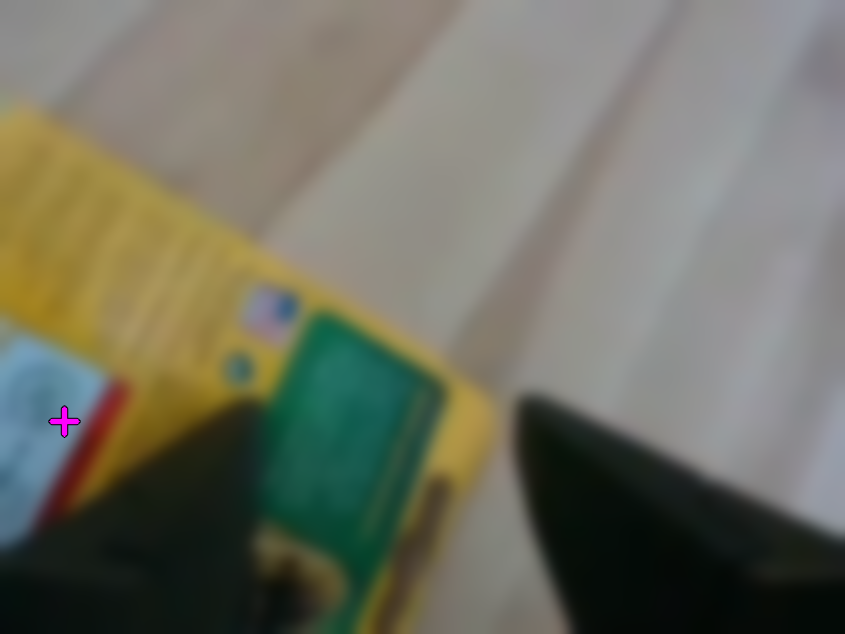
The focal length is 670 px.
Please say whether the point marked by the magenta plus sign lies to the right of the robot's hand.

No.

